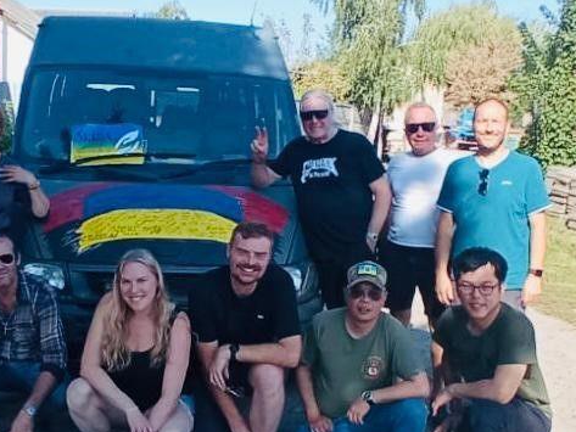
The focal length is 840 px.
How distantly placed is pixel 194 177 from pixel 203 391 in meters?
1.44

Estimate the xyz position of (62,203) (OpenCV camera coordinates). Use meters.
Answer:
(-1.23, -0.07, 4.59)

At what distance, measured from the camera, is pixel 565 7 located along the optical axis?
19004 millimetres

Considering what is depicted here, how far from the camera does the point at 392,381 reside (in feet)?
13.2

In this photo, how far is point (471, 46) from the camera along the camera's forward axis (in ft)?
124

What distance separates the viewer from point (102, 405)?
3.88 m

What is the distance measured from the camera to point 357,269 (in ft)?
12.9

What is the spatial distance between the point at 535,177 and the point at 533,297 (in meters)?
0.65

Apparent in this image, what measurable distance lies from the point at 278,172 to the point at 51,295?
152 cm

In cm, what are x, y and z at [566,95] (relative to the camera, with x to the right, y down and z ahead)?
(602, -260, 1824)

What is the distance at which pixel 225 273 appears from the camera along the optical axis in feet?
13.4

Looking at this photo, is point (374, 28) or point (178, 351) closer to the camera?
point (178, 351)

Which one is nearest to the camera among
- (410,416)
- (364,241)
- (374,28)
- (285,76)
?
(410,416)

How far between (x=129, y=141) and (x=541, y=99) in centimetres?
1540

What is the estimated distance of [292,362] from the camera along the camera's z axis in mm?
3973

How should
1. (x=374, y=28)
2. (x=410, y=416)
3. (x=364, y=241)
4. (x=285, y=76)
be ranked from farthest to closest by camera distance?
1. (x=374, y=28)
2. (x=285, y=76)
3. (x=364, y=241)
4. (x=410, y=416)

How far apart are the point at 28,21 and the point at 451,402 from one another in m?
37.7

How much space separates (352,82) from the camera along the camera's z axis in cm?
2811

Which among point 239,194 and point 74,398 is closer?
point 74,398

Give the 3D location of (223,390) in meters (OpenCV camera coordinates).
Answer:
(-0.30, 0.82, 3.98)

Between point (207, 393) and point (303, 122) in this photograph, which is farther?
point (303, 122)

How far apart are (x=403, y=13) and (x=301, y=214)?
1021 inches

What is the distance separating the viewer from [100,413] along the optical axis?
3878mm
